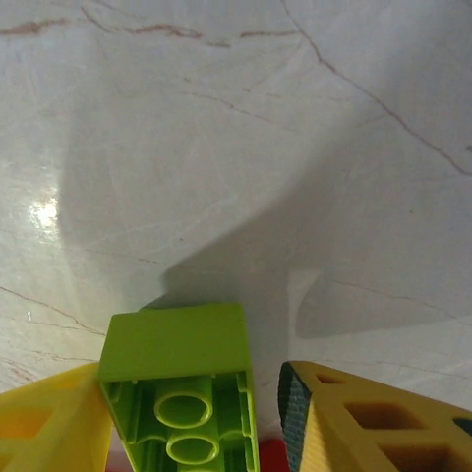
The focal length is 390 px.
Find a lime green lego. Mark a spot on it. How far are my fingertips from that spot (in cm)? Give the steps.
Where the fingertips would meet: at (197, 383), depth ~ 9.3 cm
Lime green lego: at (174, 374), depth ~ 7.7 cm
Forward = object depth - fingertip depth = 7.7 - 9.3 = -1.6 cm
Right of the fingertips ~ -0.5 cm
Down from the fingertips ~ -0.8 cm
Straight-line distance = sqrt(forward**2 + right**2 + down**2) = sqrt((-1.6)**2 + (-0.5)**2 + (-0.8)**2) = 1.9 cm
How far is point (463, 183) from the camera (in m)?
0.079
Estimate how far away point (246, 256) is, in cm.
9.0
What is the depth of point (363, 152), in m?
0.076
